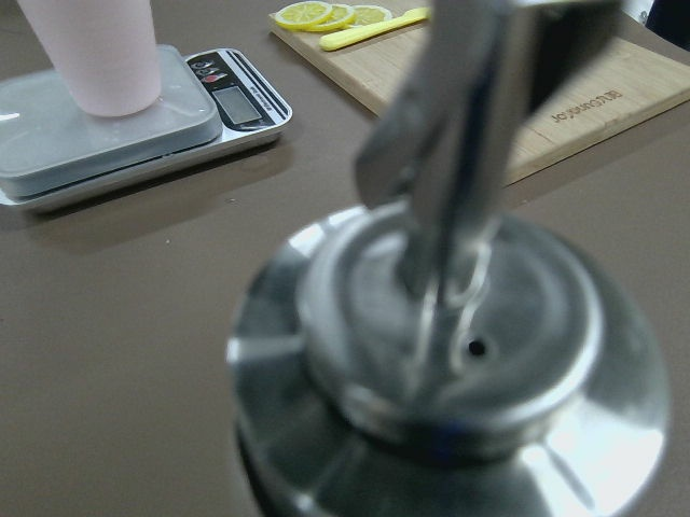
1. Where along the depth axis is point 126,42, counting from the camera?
approx. 11.9 in
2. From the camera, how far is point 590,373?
approx. 4.6 in
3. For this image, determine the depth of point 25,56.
approx. 19.7 in
